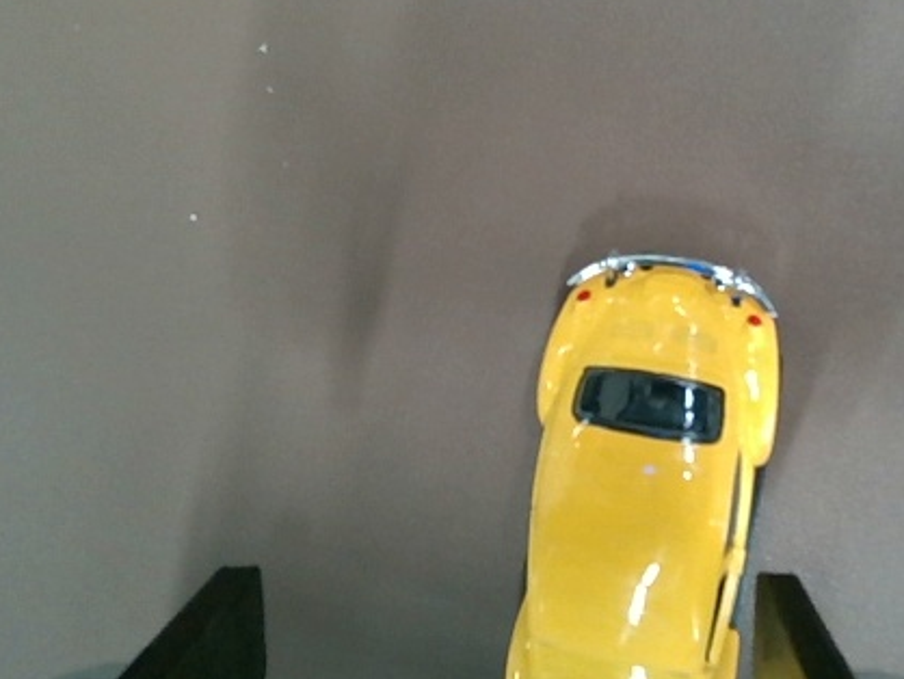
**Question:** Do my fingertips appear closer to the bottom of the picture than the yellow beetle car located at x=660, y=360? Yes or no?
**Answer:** Yes.

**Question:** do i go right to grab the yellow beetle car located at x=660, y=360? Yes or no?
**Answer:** yes

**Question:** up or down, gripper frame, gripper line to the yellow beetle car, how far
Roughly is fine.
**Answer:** It's 5 cm up.

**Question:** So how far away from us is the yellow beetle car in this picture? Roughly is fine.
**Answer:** Somewhere near 15 cm.

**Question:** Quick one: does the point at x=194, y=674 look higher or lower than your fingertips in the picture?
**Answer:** In the picture, the point at x=194, y=674 appears lower than the fingertips.

